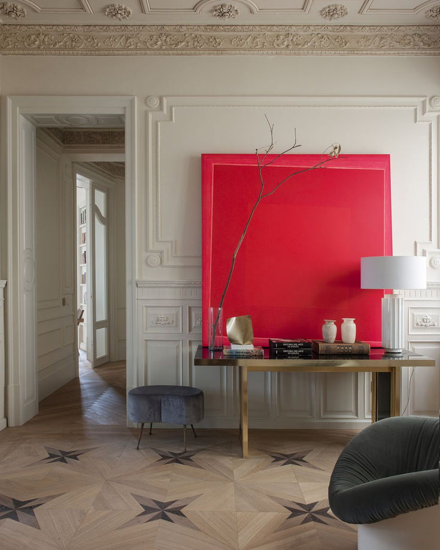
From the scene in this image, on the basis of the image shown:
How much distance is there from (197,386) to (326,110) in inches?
101

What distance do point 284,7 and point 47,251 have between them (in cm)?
340

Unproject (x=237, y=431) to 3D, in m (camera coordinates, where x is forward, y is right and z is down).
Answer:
(3.87, 0.14, 1.30)

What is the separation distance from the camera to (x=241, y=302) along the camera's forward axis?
12.6ft

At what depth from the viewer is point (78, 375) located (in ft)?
19.8

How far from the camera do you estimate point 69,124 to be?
4219 millimetres

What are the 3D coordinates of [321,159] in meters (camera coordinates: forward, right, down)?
(3.87, 0.84, -0.95)

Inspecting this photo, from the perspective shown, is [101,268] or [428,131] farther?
[101,268]

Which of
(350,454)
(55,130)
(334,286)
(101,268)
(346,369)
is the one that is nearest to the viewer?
(350,454)

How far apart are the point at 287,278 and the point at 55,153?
3.28m

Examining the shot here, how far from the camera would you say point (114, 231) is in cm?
721

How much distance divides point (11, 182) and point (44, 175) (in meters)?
1.23

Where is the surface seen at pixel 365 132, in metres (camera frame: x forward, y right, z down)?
(3.92, 1.22, -1.20)

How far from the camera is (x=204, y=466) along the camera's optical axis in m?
3.14

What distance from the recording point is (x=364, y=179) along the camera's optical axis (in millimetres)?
3857

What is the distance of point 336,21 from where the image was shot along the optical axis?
12.6 ft

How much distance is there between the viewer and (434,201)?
390 centimetres

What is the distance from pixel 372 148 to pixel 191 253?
1749 mm

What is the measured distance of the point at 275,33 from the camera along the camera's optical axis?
12.8 ft

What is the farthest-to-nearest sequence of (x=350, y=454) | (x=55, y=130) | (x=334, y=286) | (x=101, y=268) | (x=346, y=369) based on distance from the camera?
(x=101, y=268) → (x=55, y=130) → (x=334, y=286) → (x=346, y=369) → (x=350, y=454)

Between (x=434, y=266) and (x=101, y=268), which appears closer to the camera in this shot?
(x=434, y=266)

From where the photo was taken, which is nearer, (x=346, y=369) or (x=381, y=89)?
(x=346, y=369)

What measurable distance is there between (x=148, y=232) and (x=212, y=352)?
3.85 ft
